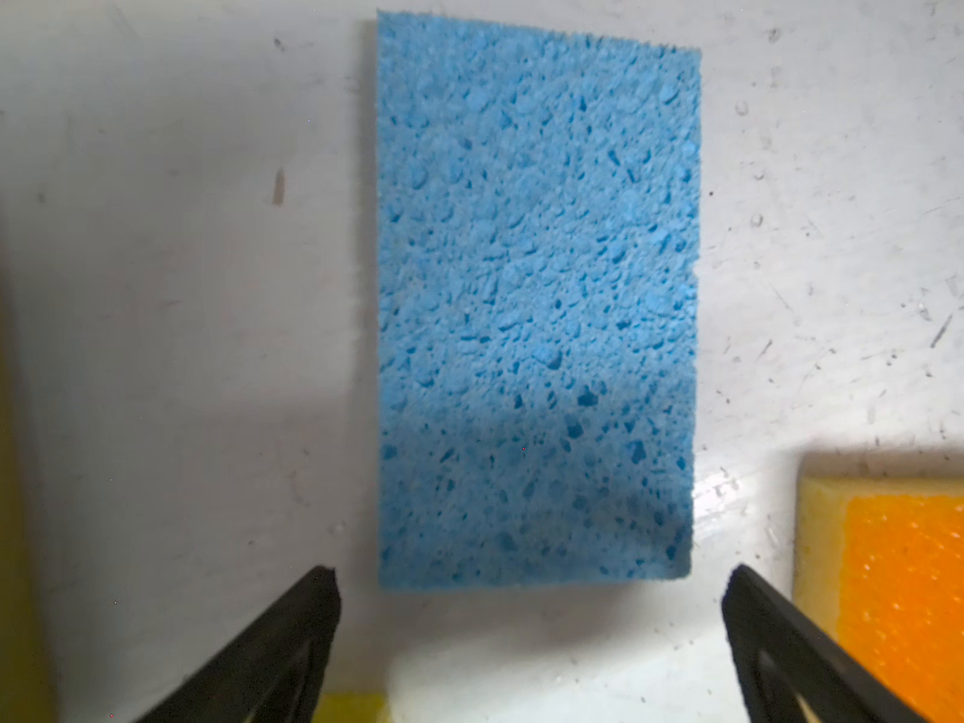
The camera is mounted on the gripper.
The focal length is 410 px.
### Taking the orange-topped sponge at (946,576) as the fixed target, in which direction, right or left, must the light blue sponge at (540,131) travel within the frame?
1. left 2. right
2

### Picture-wise, does getting the orange-topped sponge at (946,576) to the light blue sponge at (540,131) require moving it down or up?
1. down 2. up
2

### Would the fingertips stop short of the light blue sponge at (540,131) with the gripper advancing 3.2 centimeters?
1. Yes 2. No
1

